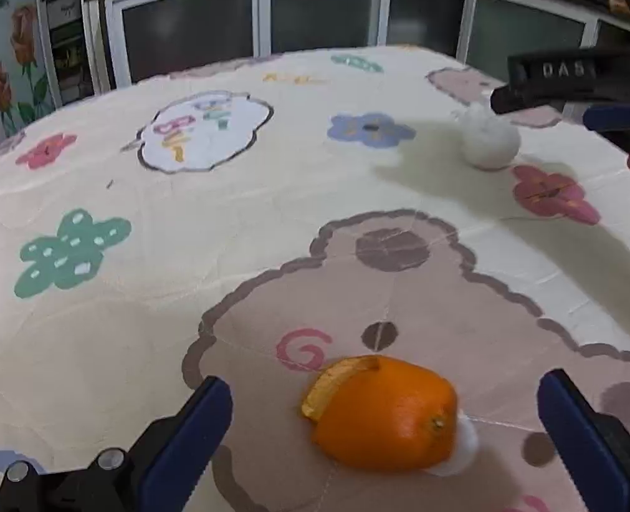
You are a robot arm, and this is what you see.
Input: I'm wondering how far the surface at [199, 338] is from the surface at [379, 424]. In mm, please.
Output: 95
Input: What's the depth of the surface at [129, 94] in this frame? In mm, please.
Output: 459
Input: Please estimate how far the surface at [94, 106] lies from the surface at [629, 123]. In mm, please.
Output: 594
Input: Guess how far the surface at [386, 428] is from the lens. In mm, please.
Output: 115
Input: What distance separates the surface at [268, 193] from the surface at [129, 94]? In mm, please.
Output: 356
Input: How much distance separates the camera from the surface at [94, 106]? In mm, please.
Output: 439
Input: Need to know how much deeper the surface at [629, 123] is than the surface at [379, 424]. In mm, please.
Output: 75
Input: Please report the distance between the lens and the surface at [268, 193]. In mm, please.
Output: 261
